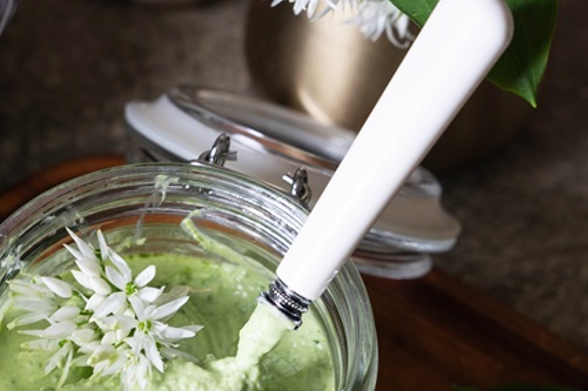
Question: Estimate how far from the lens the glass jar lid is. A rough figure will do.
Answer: 54 cm

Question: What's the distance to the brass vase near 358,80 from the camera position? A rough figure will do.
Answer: 61 cm

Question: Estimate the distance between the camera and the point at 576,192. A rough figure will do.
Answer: 67 cm

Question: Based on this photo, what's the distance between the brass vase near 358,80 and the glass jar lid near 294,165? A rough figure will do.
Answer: 8 cm

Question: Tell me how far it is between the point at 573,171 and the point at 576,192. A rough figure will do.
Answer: 1 cm

